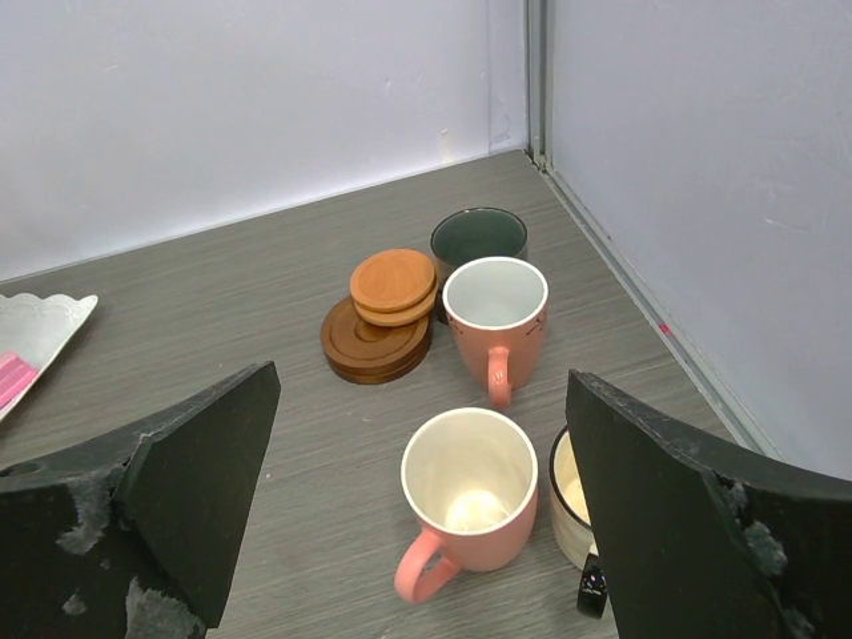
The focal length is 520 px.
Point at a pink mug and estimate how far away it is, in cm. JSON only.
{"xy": [469, 462], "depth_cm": 36.2}
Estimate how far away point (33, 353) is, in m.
0.574
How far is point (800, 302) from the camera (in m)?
0.363
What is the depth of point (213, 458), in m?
0.107
